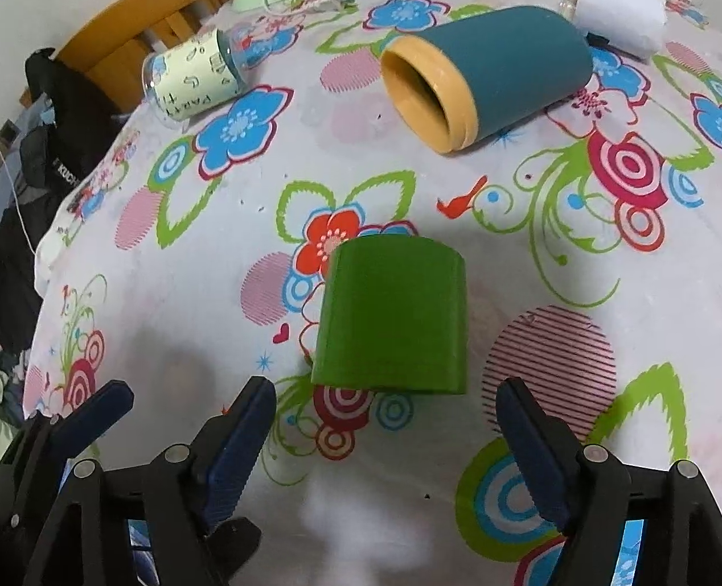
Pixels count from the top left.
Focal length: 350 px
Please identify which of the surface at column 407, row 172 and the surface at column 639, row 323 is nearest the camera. Between the surface at column 639, row 323 and the surface at column 407, row 172, the nearer to the camera turns out to be the surface at column 639, row 323.
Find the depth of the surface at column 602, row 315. The surface at column 602, row 315 lies at roughly 12.2 cm from the camera.
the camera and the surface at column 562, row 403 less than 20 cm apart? Yes.
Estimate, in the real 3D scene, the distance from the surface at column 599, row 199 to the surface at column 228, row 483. The distance of the surface at column 599, row 199 from the surface at column 228, row 483 is about 18.7 cm.
